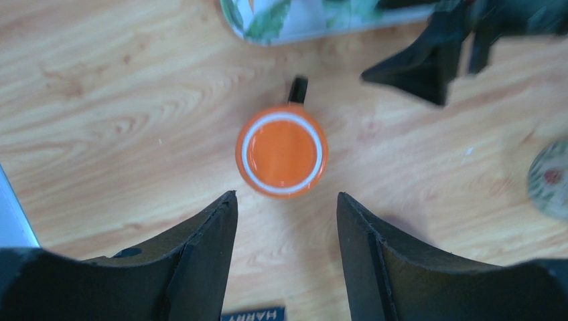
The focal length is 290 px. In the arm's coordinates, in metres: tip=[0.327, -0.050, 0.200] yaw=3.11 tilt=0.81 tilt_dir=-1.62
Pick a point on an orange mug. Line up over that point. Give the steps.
Orange mug: pixel (280, 150)
Where the gripper would land: (284, 172)
Gap right in the image ≈ -0.004 m
Gap up in the image ≈ 0.019 m
Image right, in the arm's axes = (cos(yaw), sin(yaw)) = (cos(3.11), sin(3.11)) = (-1.000, 0.032)
Image up, in the arm's axes = (-sin(yaw), cos(yaw)) = (-0.032, -1.000)
Move = gap right · image right + gap up · image up = -0.004 · (-1.000, 0.032) + 0.019 · (-0.032, -1.000) = (0.003, -0.019) m
New position = tip + move = (0.327, -0.050) + (0.003, -0.019) = (0.330, -0.069) m
Length of the move = √(0.003² + (-0.019)²) = 0.019 m
Already lined up (within 0.02 m)? 0.019 < 0.02, so yes
